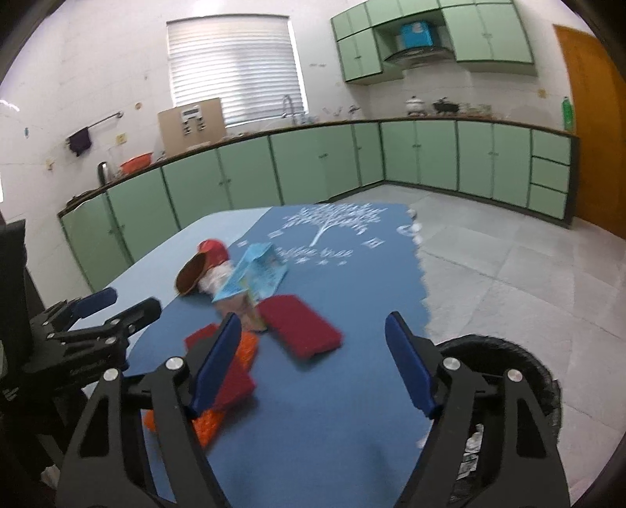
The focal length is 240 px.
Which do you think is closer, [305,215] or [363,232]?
[363,232]

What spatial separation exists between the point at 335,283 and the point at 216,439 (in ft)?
0.697

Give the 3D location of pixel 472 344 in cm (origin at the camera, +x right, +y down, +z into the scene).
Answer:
(31.0, 17.6, 37.3)

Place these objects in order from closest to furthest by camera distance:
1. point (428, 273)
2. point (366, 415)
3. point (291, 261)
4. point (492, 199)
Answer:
point (366, 415)
point (291, 261)
point (428, 273)
point (492, 199)

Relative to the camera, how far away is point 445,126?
172.1 centimetres

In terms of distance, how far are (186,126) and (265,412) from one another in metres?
1.996

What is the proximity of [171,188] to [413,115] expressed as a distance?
2392 mm

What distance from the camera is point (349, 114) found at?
2.623 m

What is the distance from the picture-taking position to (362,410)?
0.480 ft

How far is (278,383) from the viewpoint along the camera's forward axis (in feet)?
0.579

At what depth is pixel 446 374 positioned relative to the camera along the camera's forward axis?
0.215ft

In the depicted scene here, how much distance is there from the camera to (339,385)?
0.550 ft

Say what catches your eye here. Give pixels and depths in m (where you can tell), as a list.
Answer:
- cup (204,266): 0.277 m
- black-lined trash bin (509,364)
- orange textured mat (207,422): 0.135 m

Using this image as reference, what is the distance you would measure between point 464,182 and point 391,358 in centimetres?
224.7

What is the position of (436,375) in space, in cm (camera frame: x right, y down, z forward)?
(4.2, 4.2, 6.8)

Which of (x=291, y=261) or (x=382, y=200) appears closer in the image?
(x=291, y=261)

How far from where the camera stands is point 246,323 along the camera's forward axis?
8.87 inches

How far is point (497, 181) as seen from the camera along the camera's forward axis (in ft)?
5.048
